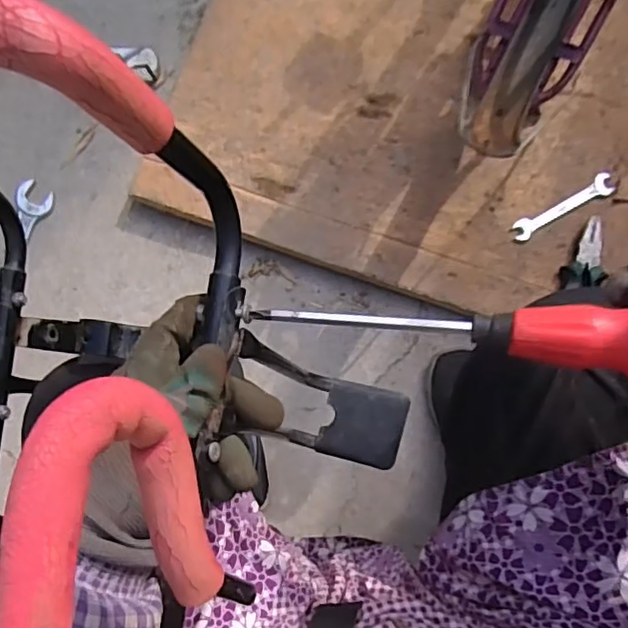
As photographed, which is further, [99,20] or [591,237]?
[99,20]

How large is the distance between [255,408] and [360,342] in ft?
1.81

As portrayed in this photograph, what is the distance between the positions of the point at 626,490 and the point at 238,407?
0.772 ft

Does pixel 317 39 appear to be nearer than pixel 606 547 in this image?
No

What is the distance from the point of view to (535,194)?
93.5 cm

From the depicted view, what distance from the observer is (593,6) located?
97.0cm

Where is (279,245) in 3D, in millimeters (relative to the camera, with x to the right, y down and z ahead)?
(-60, -86, 885)

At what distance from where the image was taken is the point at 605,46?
39.35 inches

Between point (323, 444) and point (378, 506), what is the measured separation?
0.34 m

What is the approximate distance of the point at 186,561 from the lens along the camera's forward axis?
212mm

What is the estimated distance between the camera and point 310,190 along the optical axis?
3.022 ft

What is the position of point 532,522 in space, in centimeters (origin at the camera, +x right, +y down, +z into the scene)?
(13.8, 14.0, 39.5)

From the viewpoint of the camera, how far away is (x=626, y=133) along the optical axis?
3.190ft

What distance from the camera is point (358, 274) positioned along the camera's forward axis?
0.89 m

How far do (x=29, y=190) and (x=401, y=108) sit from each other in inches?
22.42

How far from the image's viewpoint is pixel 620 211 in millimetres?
952

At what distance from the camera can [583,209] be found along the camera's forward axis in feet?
3.09

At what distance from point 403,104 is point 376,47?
97 millimetres

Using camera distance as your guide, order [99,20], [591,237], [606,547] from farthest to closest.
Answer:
[99,20]
[591,237]
[606,547]

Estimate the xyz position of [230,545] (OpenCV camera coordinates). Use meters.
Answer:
(-0.060, 0.166, 0.395)

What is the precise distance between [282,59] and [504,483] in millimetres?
756

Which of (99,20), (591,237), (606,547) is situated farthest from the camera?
(99,20)
